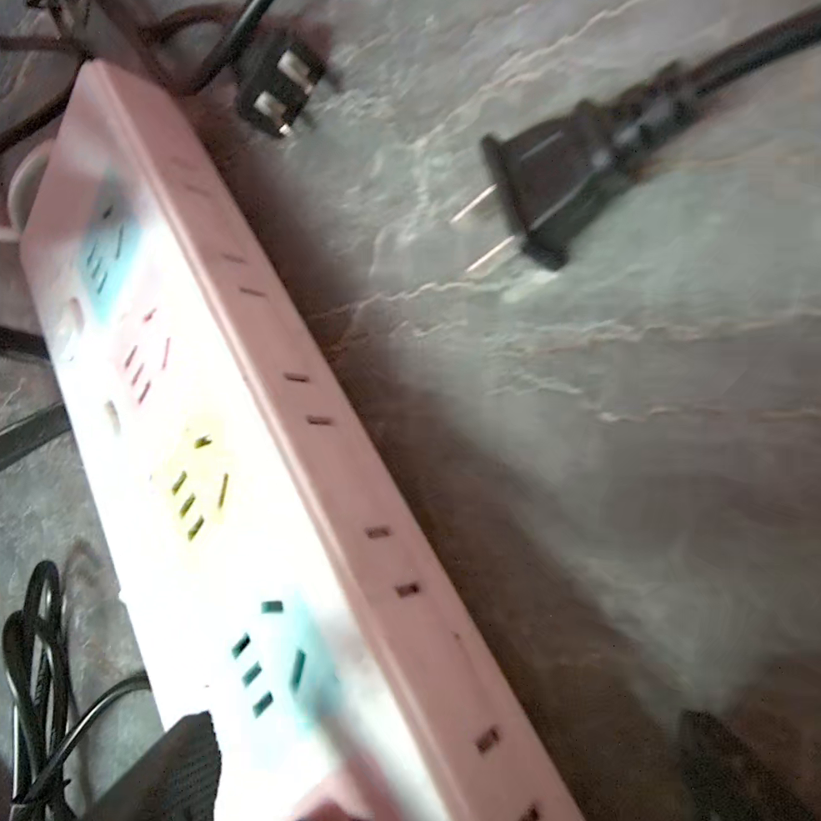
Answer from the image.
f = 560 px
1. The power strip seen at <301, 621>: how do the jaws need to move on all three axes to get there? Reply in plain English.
My fingers reach the power strip seen at <301, 621> once I move 2.9 cm left, 0.6 cm up and 2.2 cm forward.
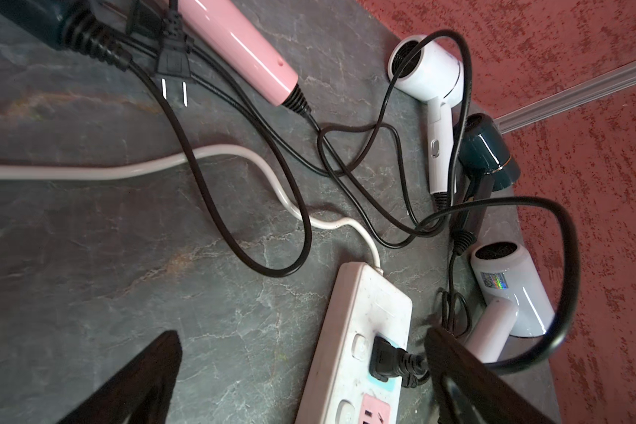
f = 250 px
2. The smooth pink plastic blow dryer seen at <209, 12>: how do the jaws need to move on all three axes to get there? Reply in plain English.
My fingers reach the smooth pink plastic blow dryer seen at <209, 12> once I move 6.4 cm left, 11.8 cm up and 14.6 cm forward.
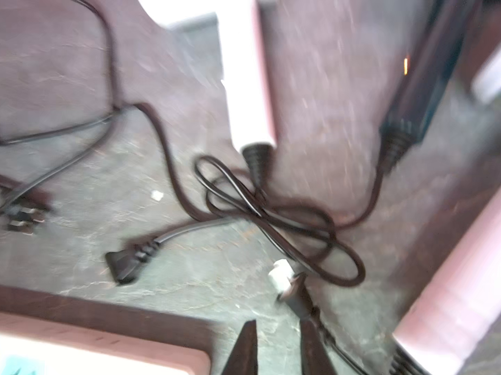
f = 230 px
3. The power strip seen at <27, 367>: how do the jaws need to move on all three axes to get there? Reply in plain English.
My fingers reach the power strip seen at <27, 367> once I move 16.6 cm left, 7.1 cm down and 2.9 cm forward.
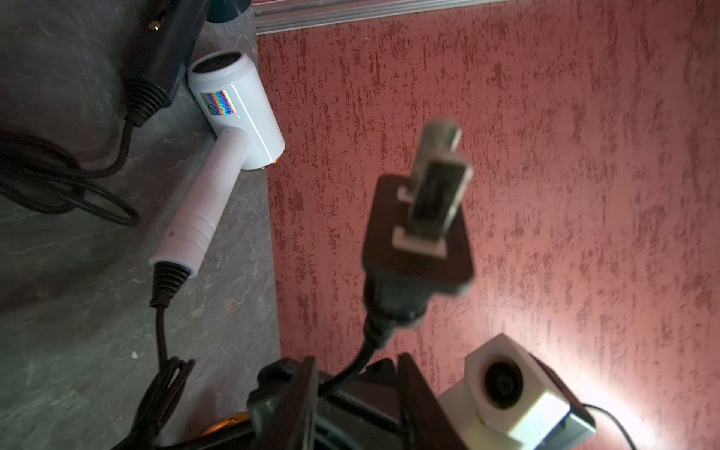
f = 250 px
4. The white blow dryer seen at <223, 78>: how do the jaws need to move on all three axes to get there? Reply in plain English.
My fingers reach the white blow dryer seen at <223, 78> once I move 13.6 cm left, 9.5 cm up and 23.0 cm forward.
